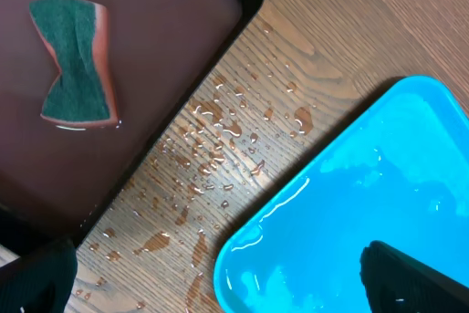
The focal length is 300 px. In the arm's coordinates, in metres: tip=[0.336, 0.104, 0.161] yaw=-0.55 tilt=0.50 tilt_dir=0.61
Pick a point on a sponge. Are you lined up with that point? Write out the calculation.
Sponge: at (76, 62)
Going straight down, the gripper lands at: (177, 187)
Error right in the picture ≈ -0.076 m
Error up in the picture ≈ 0.095 m
Picture right, in the arm's axes = (cos(yaw), sin(yaw)) = (cos(-0.55), sin(-0.55)) = (0.853, -0.523)
Picture up, in the arm's axes = (-sin(yaw), cos(yaw)) = (0.523, 0.853)
Move = error right × picture right + error up × picture up = -0.076 × (0.853, -0.523) + 0.095 × (0.523, 0.853) = (-0.015, 0.121) m
Target = tip + move = (0.336, 0.104) + (-0.015, 0.121) = (0.321, 0.225) m
Distance to move = √((-0.015)² + 0.121²) = 0.122 m
Lined up (within 0.02 m)? 0.122 ≥ 0.02, so no
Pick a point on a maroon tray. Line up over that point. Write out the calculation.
Maroon tray: at (156, 85)
Going straight down, the gripper lands at: (177, 187)
Error right in the picture ≈ -0.019 m
Error up in the picture ≈ 0.087 m
Picture right, in the arm's axes = (cos(yaw), sin(yaw)) = (cos(-0.55), sin(-0.55)) = (0.853, -0.523)
Picture up, in the arm's axes = (-sin(yaw), cos(yaw)) = (0.523, 0.853)
Move = error right × picture right + error up × picture up = -0.019 × (0.853, -0.523) + 0.087 × (0.523, 0.853) = (0.029, 0.084) m
Target = tip + move = (0.336, 0.104) + (0.029, 0.084) = (0.365, 0.188) m
Distance to move = √(0.029² + 0.084²) = 0.089 m
Lined up before the move (within 0.02 m)? 0.089 ≥ 0.02, so no
